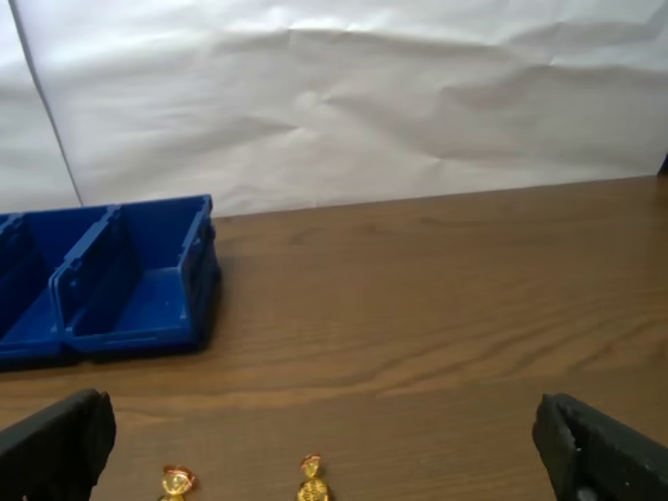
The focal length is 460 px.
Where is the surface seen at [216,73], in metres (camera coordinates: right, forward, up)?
(-0.136, 0.525, 0.205)

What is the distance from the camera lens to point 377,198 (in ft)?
2.049

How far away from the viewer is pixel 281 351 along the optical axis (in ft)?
1.229

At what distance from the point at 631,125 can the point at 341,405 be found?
0.570 metres

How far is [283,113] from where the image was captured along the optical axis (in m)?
0.555

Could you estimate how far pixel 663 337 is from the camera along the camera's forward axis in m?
0.361

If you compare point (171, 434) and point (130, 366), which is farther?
point (130, 366)

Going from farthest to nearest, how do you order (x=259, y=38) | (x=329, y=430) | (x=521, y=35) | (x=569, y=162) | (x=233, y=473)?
1. (x=569, y=162)
2. (x=521, y=35)
3. (x=259, y=38)
4. (x=329, y=430)
5. (x=233, y=473)

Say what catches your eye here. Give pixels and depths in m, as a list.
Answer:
- blue tray [187, 279]: 0.354 m

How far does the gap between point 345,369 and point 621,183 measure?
52.7cm

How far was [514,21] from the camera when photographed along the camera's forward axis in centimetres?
53.7

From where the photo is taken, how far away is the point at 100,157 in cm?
55.8

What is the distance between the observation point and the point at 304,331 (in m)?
0.395

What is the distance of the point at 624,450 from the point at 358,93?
20.85 inches

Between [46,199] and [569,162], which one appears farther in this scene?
[569,162]

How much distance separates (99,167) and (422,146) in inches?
16.14

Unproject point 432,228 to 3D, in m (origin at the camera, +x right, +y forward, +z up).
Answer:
(0.118, 0.552, 0.026)

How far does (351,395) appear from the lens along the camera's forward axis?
32.7cm
